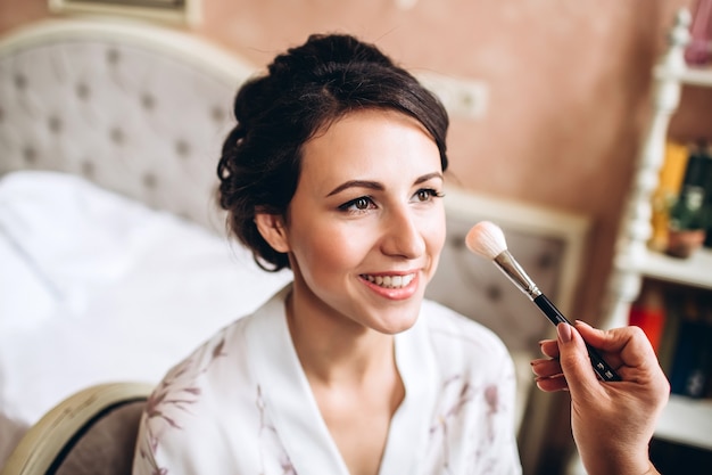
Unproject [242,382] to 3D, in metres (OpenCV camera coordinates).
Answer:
(-0.15, 0.20, 0.80)

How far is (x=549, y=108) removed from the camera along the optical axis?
1.57 m

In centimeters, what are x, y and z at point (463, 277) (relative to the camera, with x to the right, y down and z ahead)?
(31, 11, 169)

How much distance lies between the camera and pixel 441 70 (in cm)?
165

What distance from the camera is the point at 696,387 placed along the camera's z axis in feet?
4.77

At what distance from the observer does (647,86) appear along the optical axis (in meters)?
1.46

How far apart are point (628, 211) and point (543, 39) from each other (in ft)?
1.64

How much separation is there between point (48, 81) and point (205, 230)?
0.78 meters

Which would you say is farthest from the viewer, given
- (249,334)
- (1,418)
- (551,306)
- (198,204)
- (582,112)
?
(198,204)

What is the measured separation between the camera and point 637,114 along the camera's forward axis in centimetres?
150

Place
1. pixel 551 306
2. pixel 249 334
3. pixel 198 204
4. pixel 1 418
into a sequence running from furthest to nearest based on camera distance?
pixel 198 204, pixel 1 418, pixel 249 334, pixel 551 306

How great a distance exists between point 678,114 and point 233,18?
4.29 ft

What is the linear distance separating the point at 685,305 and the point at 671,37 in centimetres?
67

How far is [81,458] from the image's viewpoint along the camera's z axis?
759 mm

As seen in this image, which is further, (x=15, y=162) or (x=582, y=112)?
(x=15, y=162)

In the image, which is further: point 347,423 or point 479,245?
point 347,423

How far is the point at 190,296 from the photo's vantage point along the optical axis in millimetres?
1627

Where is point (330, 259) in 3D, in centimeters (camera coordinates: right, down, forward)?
(-3, 3, 70)

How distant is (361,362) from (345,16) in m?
1.18

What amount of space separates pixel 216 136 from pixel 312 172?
4.19ft

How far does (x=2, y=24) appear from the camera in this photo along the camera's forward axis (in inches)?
86.4

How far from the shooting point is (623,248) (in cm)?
134

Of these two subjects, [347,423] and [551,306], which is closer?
[551,306]
